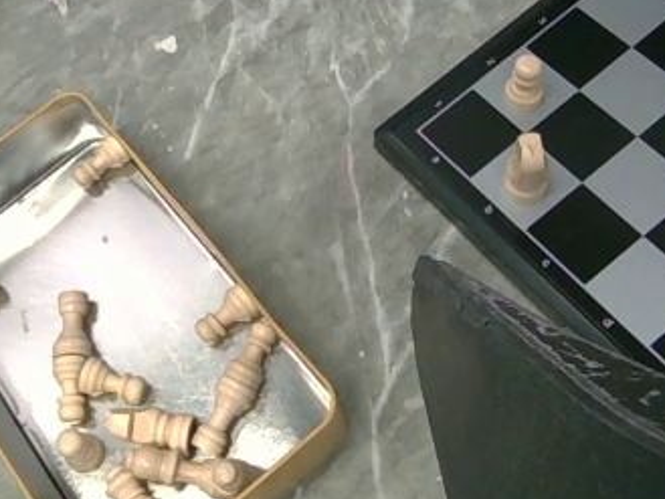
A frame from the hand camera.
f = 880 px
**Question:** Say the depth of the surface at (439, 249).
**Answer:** about 39.5cm

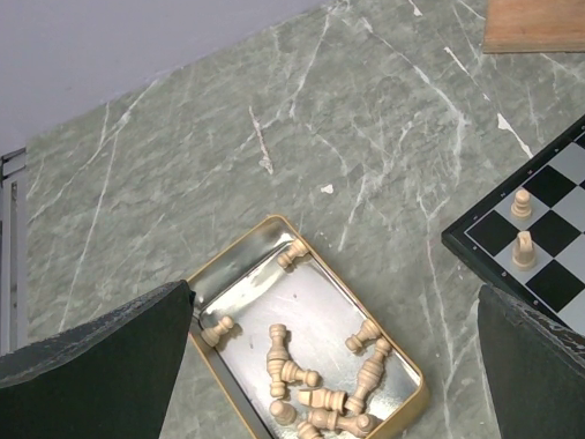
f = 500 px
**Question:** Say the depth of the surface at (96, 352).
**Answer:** about 10.0cm

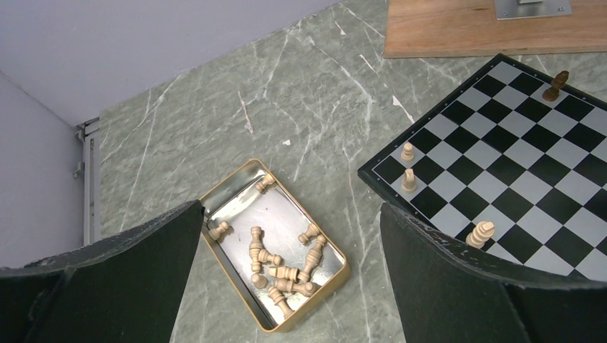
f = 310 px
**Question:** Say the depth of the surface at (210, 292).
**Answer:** about 39.4cm

